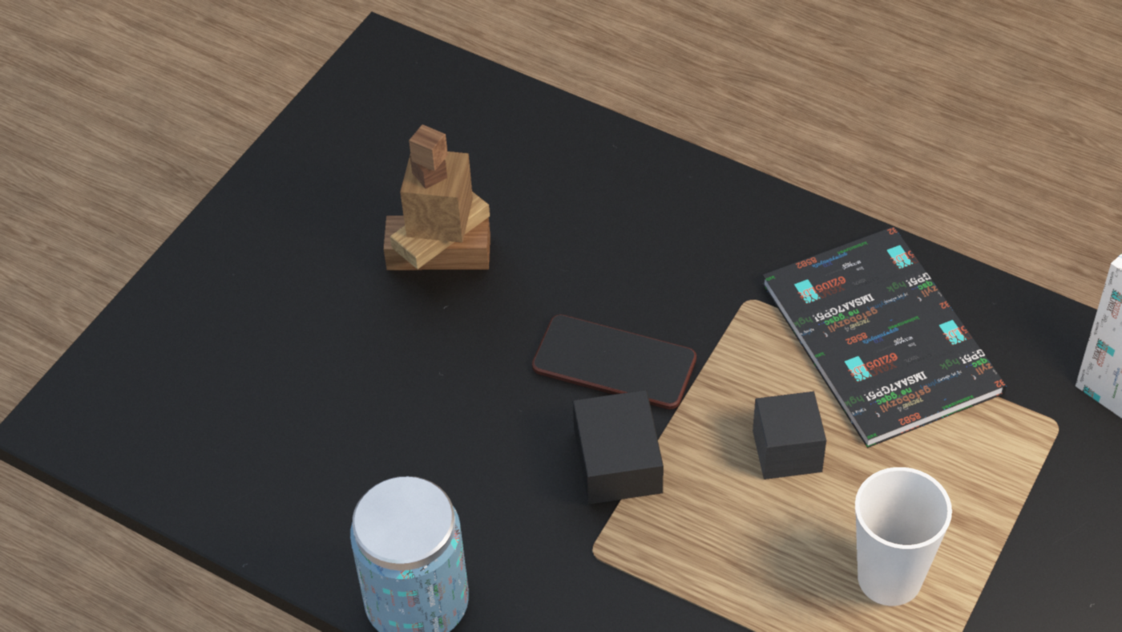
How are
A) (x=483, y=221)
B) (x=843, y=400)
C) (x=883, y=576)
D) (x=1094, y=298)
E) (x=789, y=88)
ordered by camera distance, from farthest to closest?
(x=789, y=88) → (x=1094, y=298) → (x=483, y=221) → (x=843, y=400) → (x=883, y=576)

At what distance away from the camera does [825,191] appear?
9.460 feet

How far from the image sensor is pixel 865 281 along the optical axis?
1.93 m

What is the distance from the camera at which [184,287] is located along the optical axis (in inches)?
77.47

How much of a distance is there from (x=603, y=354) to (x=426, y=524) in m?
0.32

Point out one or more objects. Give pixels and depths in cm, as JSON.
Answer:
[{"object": "block", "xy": [428, 147], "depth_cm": 184.2}, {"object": "book", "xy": [882, 336], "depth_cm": 188.9}]

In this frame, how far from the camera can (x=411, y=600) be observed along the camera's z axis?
1.67 metres

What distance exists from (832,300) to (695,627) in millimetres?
360

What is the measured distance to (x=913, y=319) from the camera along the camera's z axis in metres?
1.90

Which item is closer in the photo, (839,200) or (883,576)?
(883,576)

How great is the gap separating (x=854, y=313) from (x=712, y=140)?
3.513ft

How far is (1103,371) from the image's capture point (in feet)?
5.99

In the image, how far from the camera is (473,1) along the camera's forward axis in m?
3.13

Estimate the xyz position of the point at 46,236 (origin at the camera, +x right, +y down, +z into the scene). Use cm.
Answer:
(-71.5, -11.1, 287.4)

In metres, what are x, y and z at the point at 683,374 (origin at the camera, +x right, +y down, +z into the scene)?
(0.111, 0.053, 1.879)

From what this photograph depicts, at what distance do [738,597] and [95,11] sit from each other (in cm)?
178.3

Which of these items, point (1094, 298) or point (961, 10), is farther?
point (961, 10)

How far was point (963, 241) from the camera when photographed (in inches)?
111.08
